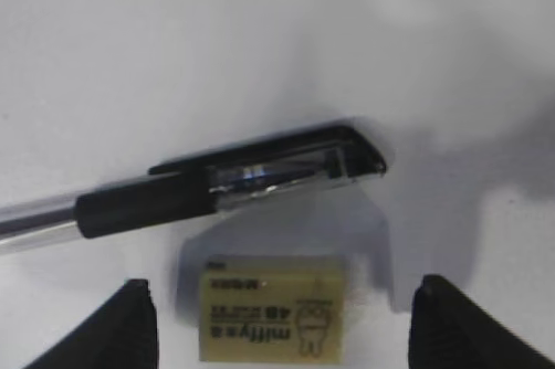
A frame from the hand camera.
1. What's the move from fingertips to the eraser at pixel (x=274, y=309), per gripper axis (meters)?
left 0.001 m, down 0.002 m, back 0.003 m
